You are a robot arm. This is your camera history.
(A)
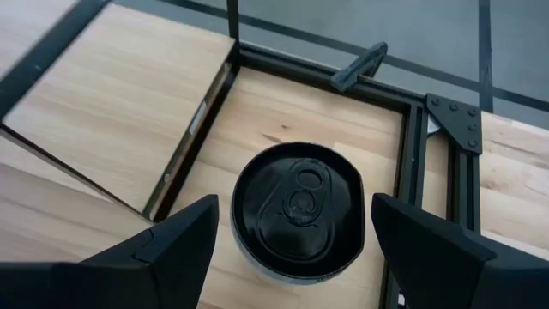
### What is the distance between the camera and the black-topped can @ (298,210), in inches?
4.2 in

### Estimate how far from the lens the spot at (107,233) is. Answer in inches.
9.7 in

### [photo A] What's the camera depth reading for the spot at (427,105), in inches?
12.2 in

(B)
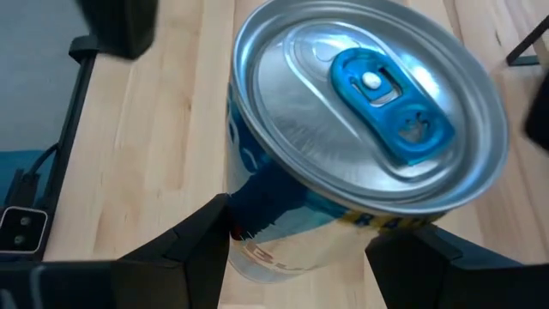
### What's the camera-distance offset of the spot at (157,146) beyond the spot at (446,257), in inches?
10.6 in

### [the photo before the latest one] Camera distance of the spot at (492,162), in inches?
11.5 in

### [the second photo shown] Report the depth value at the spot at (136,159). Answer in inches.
12.8 in

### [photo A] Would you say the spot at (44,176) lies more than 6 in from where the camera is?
Yep

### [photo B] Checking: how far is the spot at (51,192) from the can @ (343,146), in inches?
15.0 in

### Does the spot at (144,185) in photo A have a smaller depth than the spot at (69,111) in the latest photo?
Yep

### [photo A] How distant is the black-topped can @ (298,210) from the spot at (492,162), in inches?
11.5 in

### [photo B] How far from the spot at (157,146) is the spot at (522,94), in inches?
16.3 in

